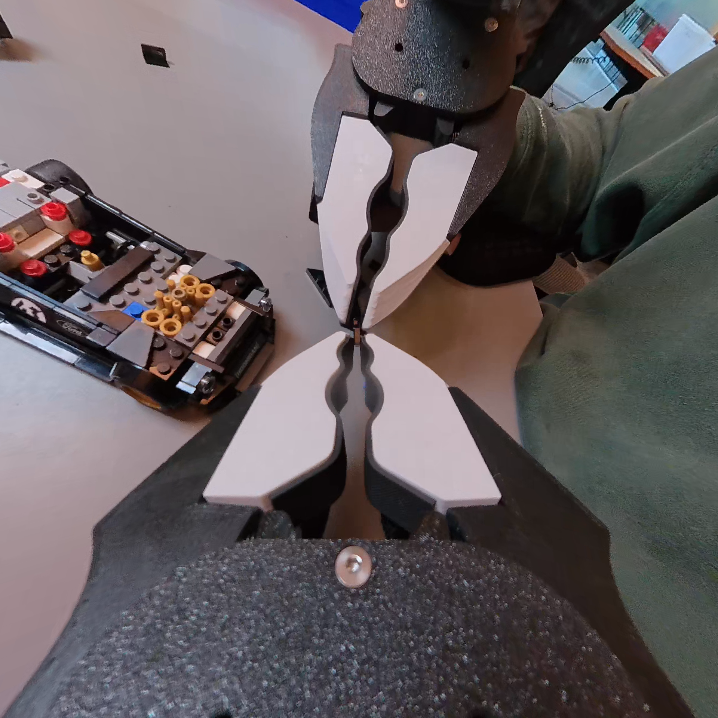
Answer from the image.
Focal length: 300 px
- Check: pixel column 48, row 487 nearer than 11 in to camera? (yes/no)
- yes
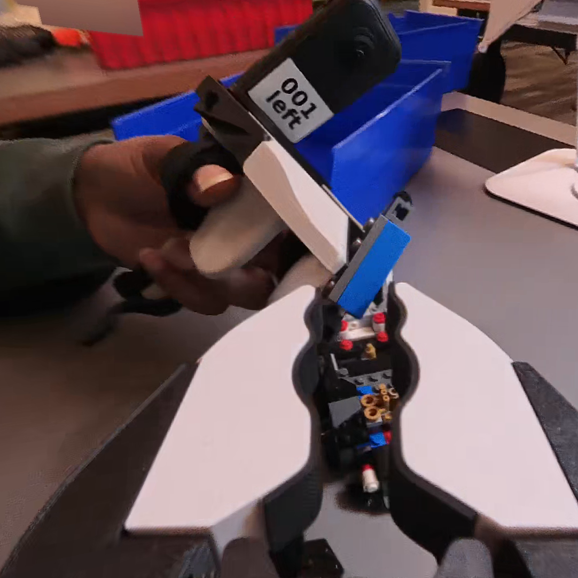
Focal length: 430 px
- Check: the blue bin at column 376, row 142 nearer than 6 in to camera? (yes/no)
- no
